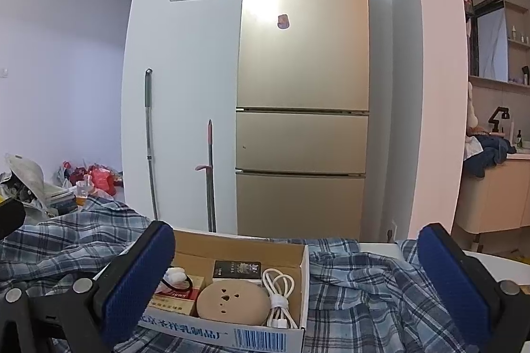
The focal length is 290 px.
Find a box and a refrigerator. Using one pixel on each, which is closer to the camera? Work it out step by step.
Box: at (196, 252), depth ≈ 40.8 cm
Refrigerator: at (301, 130), depth ≈ 112.3 cm
Compare the depths: 40.8 < 112.3
Closer: box
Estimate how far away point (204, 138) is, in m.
1.667
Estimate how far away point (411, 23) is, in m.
1.270
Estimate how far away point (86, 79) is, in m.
2.578
